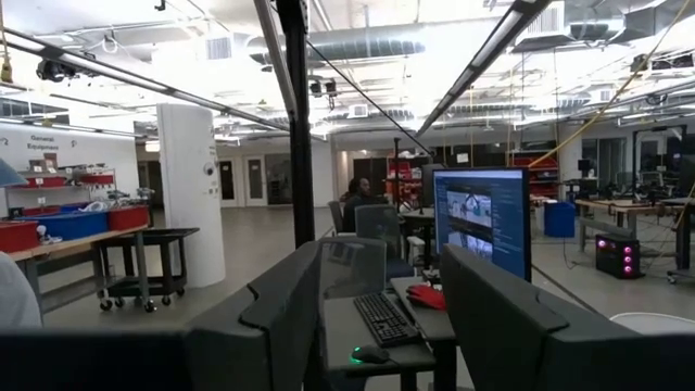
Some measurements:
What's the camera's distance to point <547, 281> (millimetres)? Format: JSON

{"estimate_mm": 4491}

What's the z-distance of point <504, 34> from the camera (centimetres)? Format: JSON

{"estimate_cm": 229.8}

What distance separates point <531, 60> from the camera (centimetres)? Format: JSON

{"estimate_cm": 478.1}

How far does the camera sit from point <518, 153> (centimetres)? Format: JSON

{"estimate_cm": 581.0}

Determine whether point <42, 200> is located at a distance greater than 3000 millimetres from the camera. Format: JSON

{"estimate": true}

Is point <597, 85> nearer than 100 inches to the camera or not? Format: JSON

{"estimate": false}

